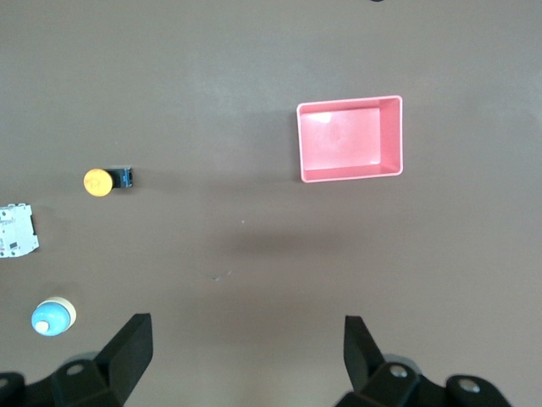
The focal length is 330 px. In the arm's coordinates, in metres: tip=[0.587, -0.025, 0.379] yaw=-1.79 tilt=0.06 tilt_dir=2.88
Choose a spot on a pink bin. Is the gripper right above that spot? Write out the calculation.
Pink bin: at (350, 139)
Going straight down, the gripper lands at: (264, 199)
Offset right in the picture ≈ 0.139 m
Offset up in the picture ≈ 0.095 m
Picture right, in the arm's axes = (cos(yaw), sin(yaw)) = (cos(-1.79), sin(-1.79)) = (-0.217, -0.976)
Picture up, in the arm's axes = (-sin(yaw), cos(yaw)) = (0.976, -0.217)
Move = offset right · picture right + offset up · picture up = 0.139 · (-0.217, -0.976) + 0.095 · (0.976, -0.217) = (0.063, -0.156) m
New position = tip + move = (0.587, -0.025) + (0.063, -0.156) = (0.650, -0.181) m
Distance to move = √(0.063² + (-0.156)²) = 0.168 m
Lined up (within 0.02 m)? 0.168 ≥ 0.02, so no
